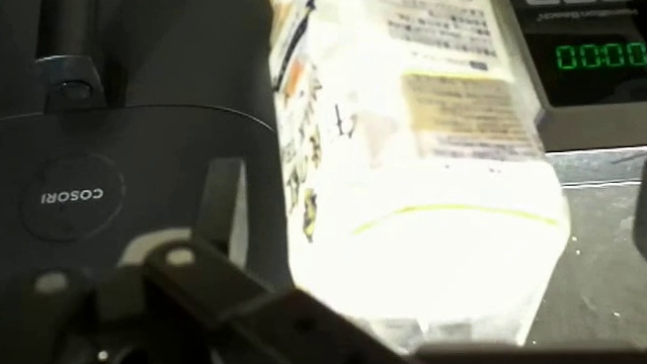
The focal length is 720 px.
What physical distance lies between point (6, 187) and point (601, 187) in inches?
12.72

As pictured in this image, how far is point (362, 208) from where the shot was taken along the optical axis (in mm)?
159

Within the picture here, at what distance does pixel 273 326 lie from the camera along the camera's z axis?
9.3cm

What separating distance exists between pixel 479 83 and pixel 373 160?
0.124 feet

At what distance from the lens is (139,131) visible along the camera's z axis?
1.447 ft

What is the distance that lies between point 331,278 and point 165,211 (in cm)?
26.0

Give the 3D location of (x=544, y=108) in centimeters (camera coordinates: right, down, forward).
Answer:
(9.8, -3.3, 32.0)

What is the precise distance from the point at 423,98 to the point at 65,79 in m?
0.311

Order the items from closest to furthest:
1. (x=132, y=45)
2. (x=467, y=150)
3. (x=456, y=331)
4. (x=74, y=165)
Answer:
(x=467, y=150) < (x=456, y=331) < (x=74, y=165) < (x=132, y=45)

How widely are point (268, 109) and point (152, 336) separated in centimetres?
38.7

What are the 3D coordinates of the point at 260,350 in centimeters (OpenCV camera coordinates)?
(-0.8, 2.0, 9.0)

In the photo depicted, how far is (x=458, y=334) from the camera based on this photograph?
19.1cm

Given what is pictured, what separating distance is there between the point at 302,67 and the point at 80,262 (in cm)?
24.9

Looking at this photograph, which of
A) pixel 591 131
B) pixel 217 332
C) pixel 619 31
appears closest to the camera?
pixel 217 332

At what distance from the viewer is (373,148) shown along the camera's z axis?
6.43 inches

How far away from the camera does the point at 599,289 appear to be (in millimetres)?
425

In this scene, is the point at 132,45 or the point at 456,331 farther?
the point at 132,45

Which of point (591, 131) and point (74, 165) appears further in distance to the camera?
point (74, 165)

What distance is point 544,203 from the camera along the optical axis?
6.58 inches

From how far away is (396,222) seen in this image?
15.8cm

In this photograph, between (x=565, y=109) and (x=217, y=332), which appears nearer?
(x=217, y=332)

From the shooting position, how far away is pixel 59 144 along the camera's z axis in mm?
434

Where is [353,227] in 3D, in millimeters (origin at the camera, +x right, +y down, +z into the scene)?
(6, 10, 160)
